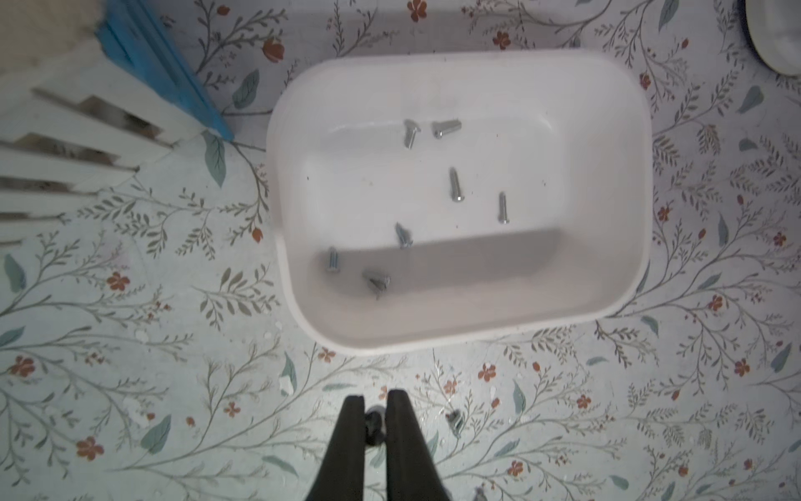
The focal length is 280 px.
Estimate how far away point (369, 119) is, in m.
0.208
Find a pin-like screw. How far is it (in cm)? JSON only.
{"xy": [502, 197], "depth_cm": 23.0}
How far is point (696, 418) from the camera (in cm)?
27.4
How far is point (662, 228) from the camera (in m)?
0.254
